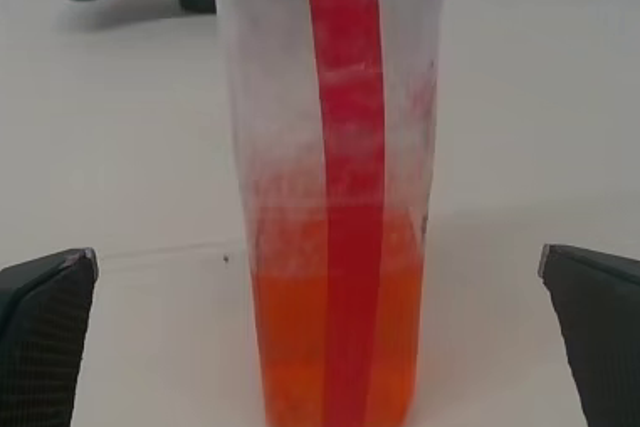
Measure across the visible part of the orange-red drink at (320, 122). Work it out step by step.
True size ~ 4.6 cm
Edges: (230, 122), (435, 122)
Size in pixels = 435 - 230 = 205 px
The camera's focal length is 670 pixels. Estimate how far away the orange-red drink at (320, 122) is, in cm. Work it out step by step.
Distance from the camera = focal length * true size / size in pixels = 670 * 4.6 / 205 = 15.0 cm
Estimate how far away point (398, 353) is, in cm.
17.3
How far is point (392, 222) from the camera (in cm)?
15.2
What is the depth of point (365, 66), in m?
0.133
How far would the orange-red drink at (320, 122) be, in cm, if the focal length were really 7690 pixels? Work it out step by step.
Distance from the camera = focal length * true size / size in pixels = 7690 * 4.6 / 205 = 172.6 cm
